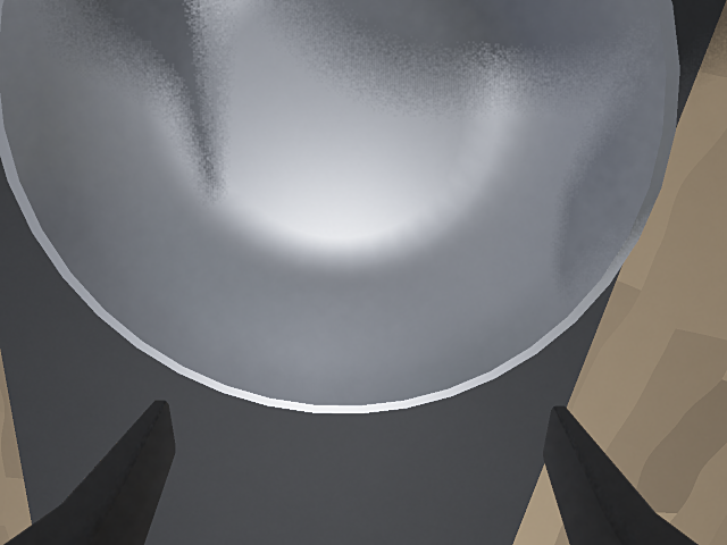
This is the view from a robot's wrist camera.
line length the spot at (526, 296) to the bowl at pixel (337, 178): 65 mm
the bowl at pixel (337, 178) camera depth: 182 mm
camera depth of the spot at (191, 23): 161 mm
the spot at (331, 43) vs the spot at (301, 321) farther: The spot at (301, 321)
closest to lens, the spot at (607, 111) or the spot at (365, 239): The spot at (607, 111)
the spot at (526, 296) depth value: 179 mm
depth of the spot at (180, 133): 176 mm
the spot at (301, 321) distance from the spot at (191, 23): 91 mm
